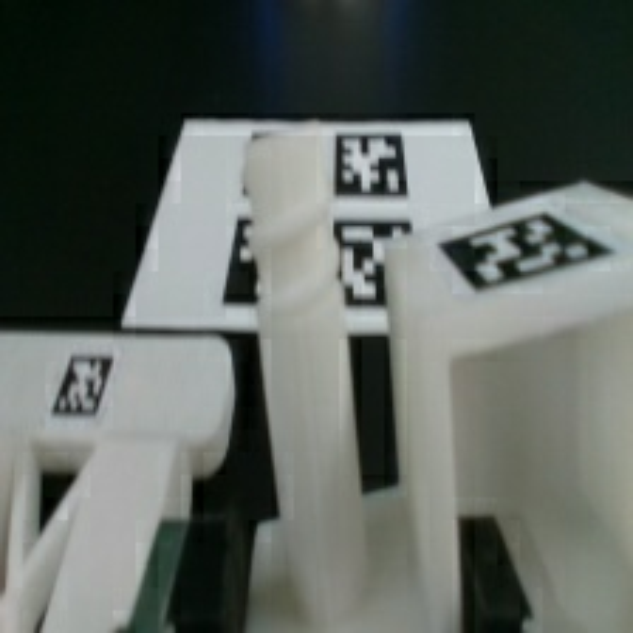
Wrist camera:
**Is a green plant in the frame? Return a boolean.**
false

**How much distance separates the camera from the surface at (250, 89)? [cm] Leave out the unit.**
36.8

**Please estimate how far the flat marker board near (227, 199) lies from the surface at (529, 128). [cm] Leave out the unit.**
21.9

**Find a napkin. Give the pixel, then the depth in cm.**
not in view

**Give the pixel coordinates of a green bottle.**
not in this picture

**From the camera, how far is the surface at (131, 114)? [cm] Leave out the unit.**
35.3

